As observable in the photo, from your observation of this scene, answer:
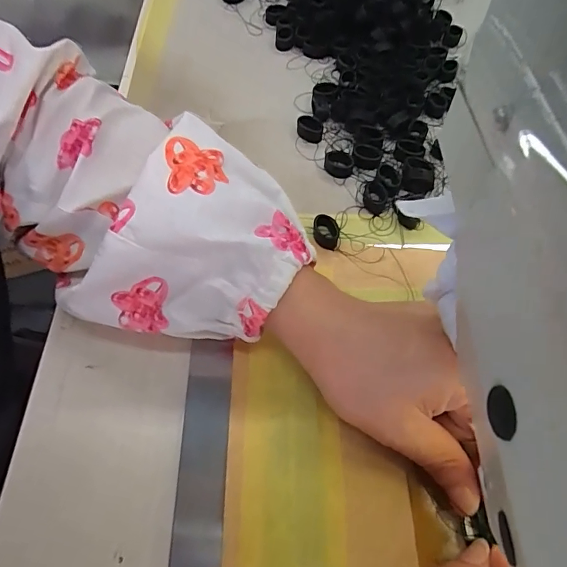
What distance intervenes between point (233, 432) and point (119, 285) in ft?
0.287

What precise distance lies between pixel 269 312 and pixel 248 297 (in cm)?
1.1

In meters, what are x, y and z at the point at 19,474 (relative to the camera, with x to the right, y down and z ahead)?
(-0.119, 0.087, 0.213)

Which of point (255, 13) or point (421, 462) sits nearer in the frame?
point (421, 462)

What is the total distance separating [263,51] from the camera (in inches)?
14.86

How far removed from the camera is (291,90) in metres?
0.353

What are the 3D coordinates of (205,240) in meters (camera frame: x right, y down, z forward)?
(-0.032, -0.018, 0.191)

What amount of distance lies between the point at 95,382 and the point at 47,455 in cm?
3.8

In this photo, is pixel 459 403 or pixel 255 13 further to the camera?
pixel 255 13

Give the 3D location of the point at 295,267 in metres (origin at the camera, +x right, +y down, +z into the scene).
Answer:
(0.006, -0.007, 0.203)

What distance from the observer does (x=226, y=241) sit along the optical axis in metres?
0.191

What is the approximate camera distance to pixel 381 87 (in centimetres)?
34.2

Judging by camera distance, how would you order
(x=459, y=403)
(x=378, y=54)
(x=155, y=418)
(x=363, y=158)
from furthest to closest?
(x=378, y=54) → (x=363, y=158) → (x=155, y=418) → (x=459, y=403)

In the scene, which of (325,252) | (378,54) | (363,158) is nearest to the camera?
(325,252)

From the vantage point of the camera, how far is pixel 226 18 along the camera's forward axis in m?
0.397

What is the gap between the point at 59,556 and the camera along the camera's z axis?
7.89 inches

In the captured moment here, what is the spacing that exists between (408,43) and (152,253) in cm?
29.3

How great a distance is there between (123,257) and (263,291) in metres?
0.063

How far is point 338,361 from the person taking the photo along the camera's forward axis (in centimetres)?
18.8

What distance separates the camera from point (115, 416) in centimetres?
22.5

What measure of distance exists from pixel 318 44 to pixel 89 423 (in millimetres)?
323

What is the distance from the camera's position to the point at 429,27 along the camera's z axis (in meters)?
0.373

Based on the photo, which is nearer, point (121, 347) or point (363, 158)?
point (121, 347)
